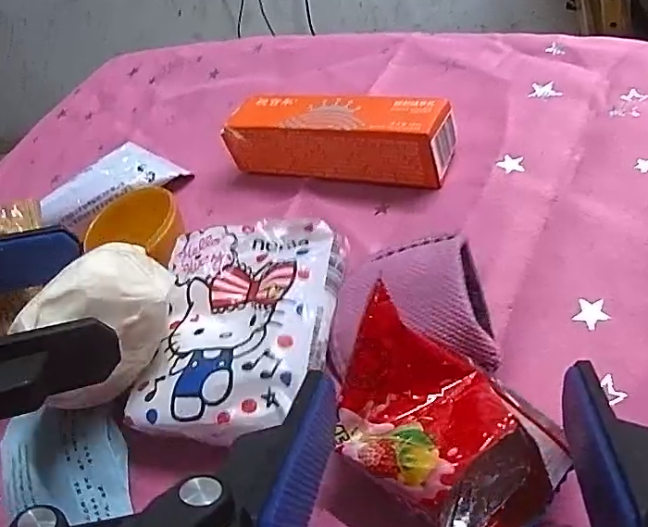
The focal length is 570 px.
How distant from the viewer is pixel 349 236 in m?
0.20

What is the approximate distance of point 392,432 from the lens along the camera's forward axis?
0.12 meters

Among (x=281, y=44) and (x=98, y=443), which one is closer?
(x=98, y=443)

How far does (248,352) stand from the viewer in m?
0.15

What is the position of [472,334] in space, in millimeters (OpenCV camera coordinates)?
(37, 18, 141)

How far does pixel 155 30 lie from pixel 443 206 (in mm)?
1816

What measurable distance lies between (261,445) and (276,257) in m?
0.09

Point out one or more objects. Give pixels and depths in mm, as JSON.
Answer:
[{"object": "orange box", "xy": [341, 144], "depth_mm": 208}, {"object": "red snack wrapper", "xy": [442, 435], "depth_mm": 116}, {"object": "blue slip", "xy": [63, 463], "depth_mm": 154}, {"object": "white packet", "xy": [109, 181], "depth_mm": 246}, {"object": "purple cloth", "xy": [433, 287], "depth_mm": 153}, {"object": "yellow cup", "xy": [137, 218], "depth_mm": 227}]

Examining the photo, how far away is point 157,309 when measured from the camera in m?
0.16

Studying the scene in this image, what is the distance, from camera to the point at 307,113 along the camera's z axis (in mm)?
218

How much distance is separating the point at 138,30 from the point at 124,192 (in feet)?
5.79

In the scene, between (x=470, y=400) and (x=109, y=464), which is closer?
(x=470, y=400)

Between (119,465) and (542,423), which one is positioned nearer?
(542,423)

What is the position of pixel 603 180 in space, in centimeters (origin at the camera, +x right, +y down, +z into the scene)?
(9.6, -2.9, 17.9)

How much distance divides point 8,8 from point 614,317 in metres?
2.40

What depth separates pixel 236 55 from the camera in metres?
0.34

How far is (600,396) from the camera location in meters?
0.10

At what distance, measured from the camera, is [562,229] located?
0.559 feet
